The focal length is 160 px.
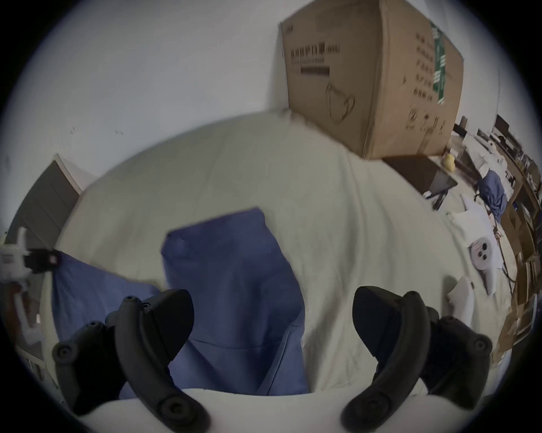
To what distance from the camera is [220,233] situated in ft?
0.773

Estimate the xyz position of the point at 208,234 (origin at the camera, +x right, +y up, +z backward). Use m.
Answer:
(-0.096, -0.027, -0.236)

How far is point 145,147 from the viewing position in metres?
0.653

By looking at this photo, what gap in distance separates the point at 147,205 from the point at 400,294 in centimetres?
51.5

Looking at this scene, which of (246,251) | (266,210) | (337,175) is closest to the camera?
(246,251)

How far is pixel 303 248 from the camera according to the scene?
213mm

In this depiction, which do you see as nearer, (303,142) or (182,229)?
(182,229)

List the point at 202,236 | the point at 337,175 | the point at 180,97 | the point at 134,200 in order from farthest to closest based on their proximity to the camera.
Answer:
the point at 180,97
the point at 134,200
the point at 337,175
the point at 202,236

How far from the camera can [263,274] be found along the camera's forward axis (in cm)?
19.7

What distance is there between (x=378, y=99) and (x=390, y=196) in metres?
0.212

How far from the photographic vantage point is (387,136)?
0.982ft

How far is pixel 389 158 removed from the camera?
0.352m

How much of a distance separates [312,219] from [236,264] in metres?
0.130

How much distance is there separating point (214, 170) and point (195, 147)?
222 millimetres

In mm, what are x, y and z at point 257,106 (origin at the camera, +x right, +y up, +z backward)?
(-69, 567, -700)

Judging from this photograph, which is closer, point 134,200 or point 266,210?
point 266,210

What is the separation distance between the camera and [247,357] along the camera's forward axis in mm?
133

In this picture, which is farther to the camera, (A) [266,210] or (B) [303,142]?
(B) [303,142]

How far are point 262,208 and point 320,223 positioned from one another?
98 mm

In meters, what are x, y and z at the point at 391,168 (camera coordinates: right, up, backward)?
(0.305, 0.122, -0.319)

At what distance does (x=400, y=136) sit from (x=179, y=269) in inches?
22.77

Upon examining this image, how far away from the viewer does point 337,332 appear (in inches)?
5.44

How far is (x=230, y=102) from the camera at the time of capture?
64.8cm
